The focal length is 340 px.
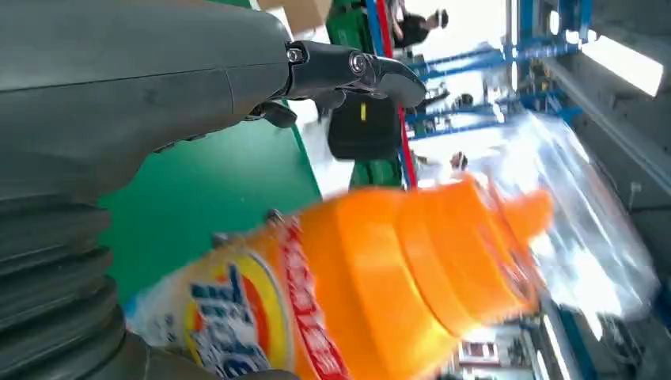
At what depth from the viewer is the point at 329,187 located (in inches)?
41.00

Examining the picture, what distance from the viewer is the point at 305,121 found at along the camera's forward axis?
903mm

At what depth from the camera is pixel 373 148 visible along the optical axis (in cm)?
104.0

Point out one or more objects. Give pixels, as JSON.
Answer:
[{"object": "bottle", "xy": [380, 277]}]
